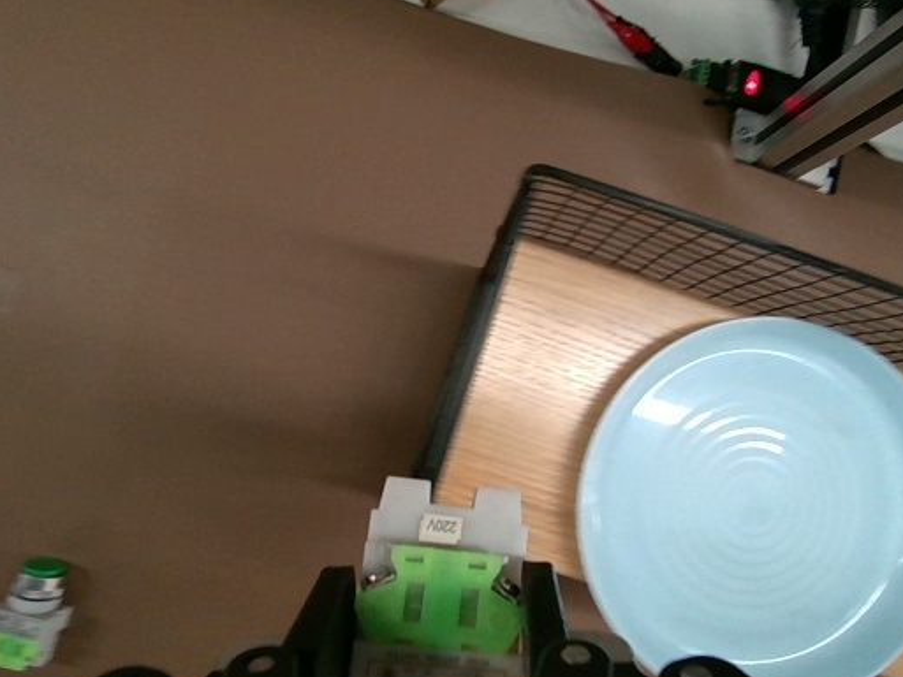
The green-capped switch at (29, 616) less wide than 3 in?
yes

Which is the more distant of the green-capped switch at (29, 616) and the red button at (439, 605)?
the green-capped switch

